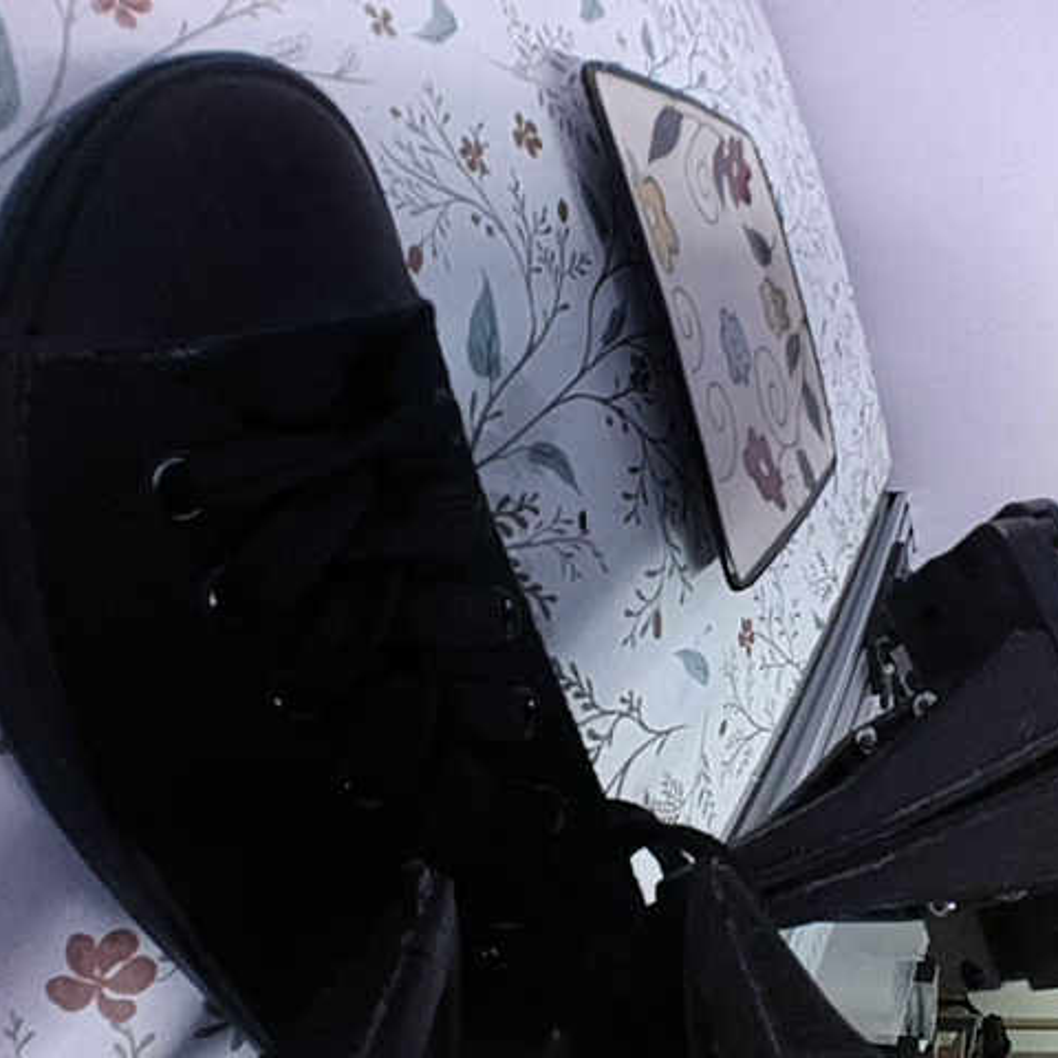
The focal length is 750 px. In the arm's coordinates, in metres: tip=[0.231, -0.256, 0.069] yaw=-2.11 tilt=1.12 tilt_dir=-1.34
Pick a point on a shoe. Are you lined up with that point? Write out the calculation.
Shoe: at (247, 622)
Going straight down, the gripper lands at: (509, 887)
Error right in the image ≈ -0.032 m
Error up in the image ≈ 0.037 m
Image right, in the arm's axes = (cos(yaw), sin(yaw)) = (cos(-2.11), sin(-2.11)) = (-0.513, -0.858)
Image up, in the arm's axes = (-sin(yaw), cos(yaw)) = (0.858, -0.513)
Move = error right × image right + error up × image up = -0.032 × (-0.513, -0.858) + 0.037 × (0.858, -0.513) = (0.048, 0.008) m
Goal = tip + move = (0.231, -0.256) + (0.048, 0.008) = (0.279, -0.248) m
Distance to move = √(0.048² + 0.008²) = 0.049 m
Lined up (within 0.02 m)? 0.049 ≥ 0.02, so no
